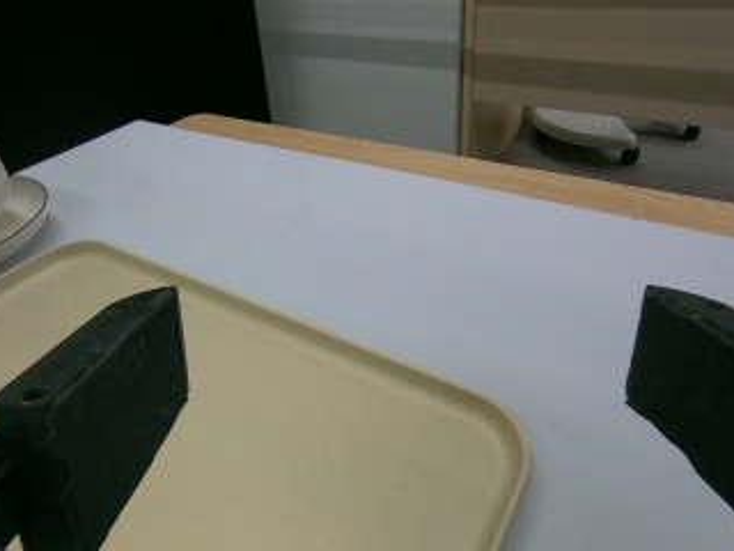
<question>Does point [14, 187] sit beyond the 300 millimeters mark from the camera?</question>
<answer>Yes</answer>
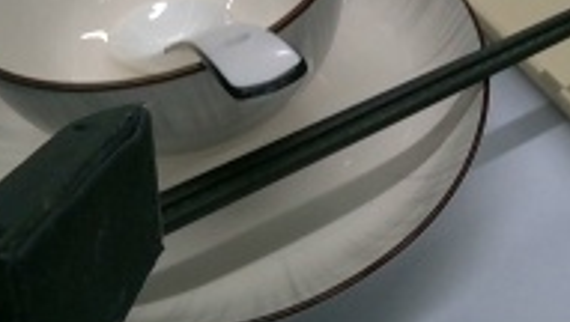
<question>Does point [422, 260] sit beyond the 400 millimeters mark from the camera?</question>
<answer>No</answer>
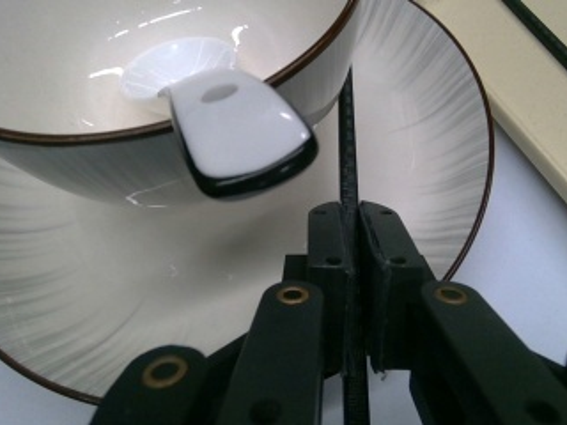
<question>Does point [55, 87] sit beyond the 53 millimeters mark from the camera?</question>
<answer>Yes</answer>
